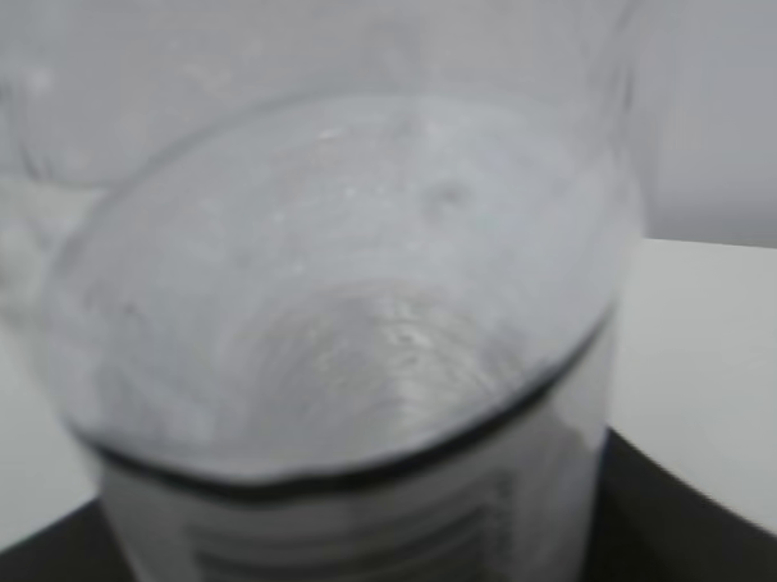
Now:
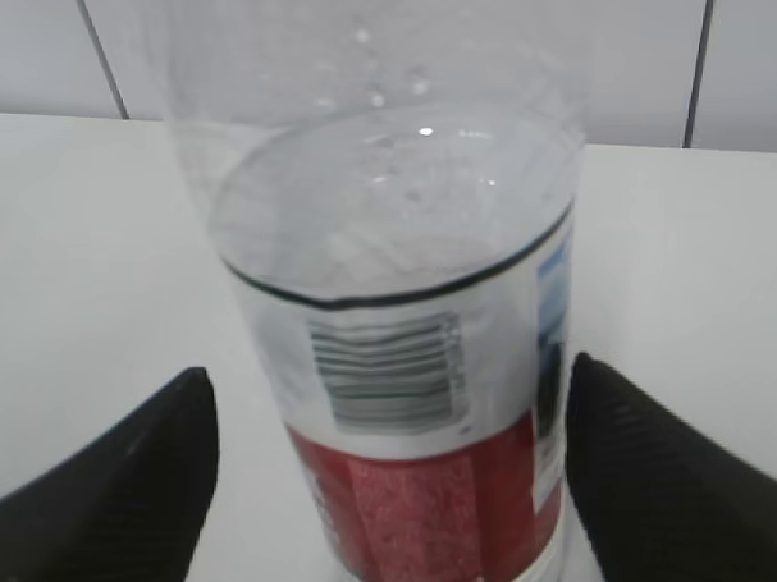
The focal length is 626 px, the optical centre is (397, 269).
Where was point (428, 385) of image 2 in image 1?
moved
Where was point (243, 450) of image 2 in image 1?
out of view
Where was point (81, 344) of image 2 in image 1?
out of view
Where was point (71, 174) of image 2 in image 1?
out of view
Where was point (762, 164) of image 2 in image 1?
[697, 257]
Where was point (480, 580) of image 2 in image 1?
out of view
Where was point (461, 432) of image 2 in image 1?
out of view
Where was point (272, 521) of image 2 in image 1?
out of view
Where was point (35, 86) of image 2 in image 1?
out of view
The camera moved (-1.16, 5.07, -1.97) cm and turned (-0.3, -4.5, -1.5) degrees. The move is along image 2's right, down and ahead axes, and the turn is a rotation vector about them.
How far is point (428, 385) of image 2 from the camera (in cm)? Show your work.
Match in image 1: it moved, so can't triangulate
Depth ≈ 10.2 cm
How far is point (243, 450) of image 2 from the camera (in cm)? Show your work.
Match in image 1: out of view, so can't triangulate
Depth ≈ 22.8 cm
